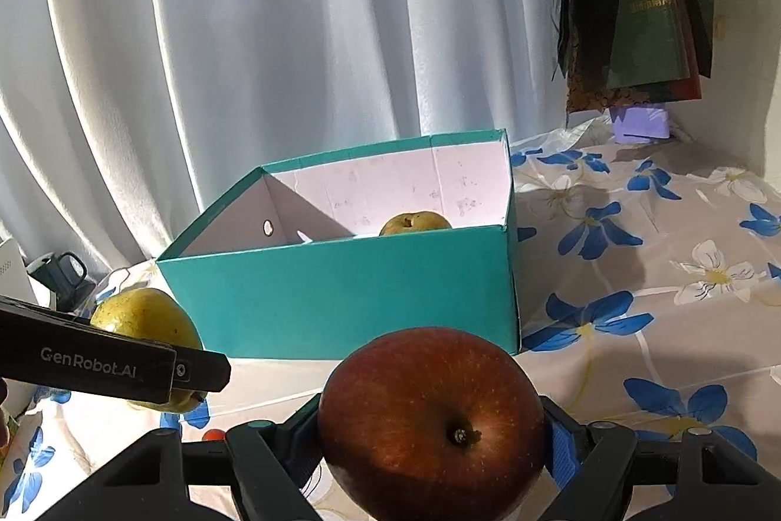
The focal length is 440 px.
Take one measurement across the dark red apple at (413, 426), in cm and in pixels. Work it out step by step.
Actual size ≈ 5.9 cm
Edge pixels: (318, 426), (547, 426)
Size in the image = 547 - 318 = 229 px
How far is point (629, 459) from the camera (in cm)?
7.6
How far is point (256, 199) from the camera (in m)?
0.472
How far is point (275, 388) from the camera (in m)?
0.339
